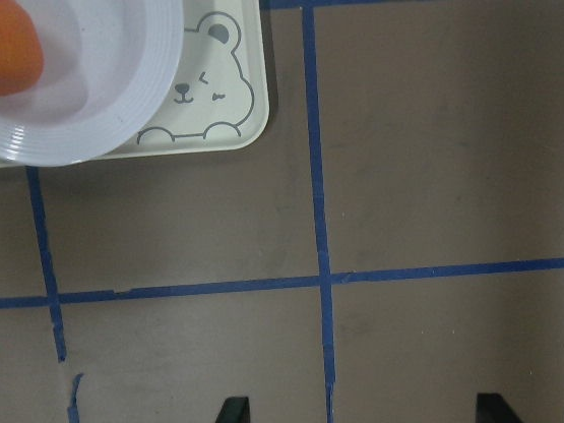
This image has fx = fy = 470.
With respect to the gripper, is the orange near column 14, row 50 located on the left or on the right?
Left!
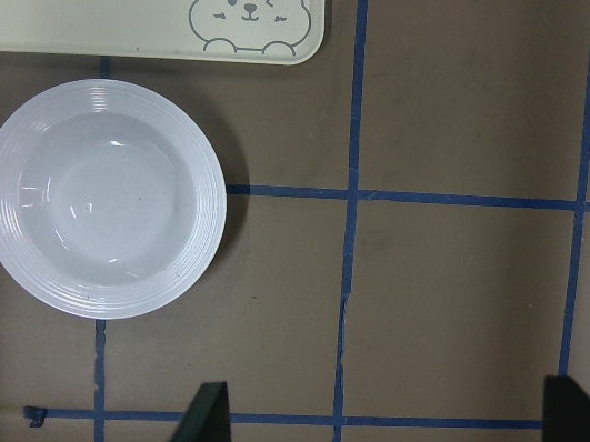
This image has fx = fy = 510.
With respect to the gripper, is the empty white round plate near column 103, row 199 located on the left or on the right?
Left!
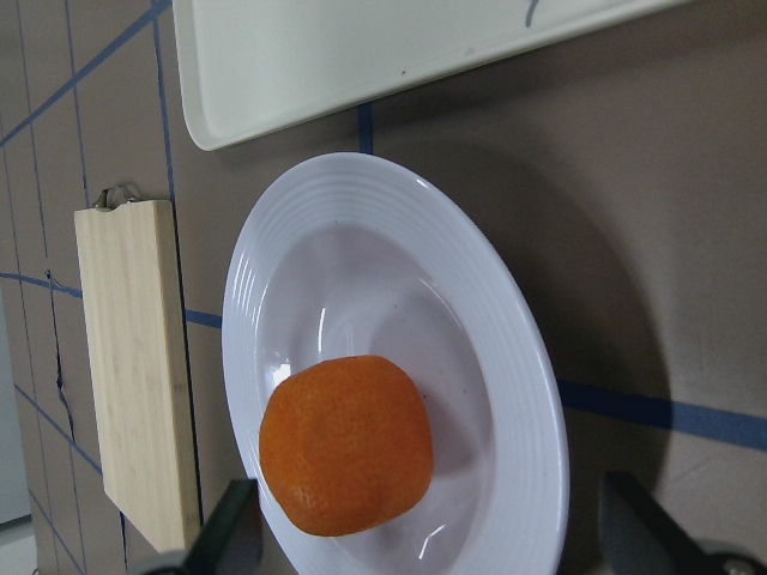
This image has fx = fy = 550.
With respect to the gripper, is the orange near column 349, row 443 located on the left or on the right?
Left!
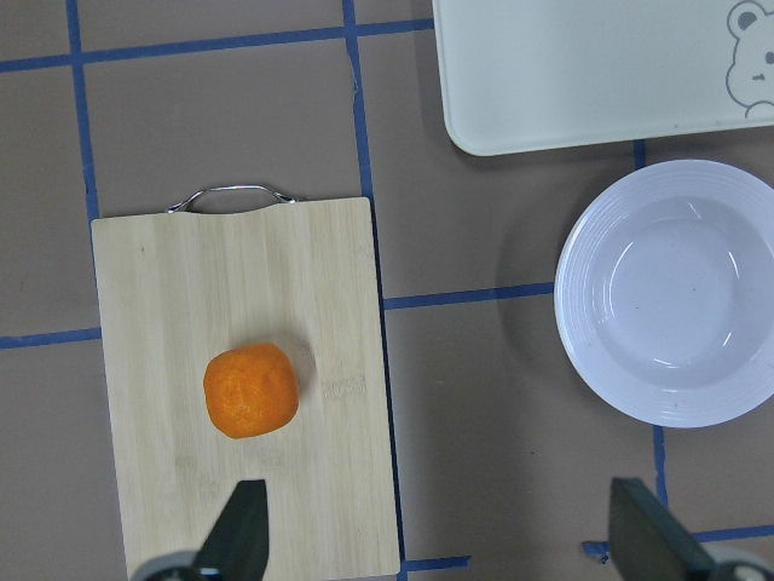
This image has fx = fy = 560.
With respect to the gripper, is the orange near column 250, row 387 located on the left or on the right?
Left!
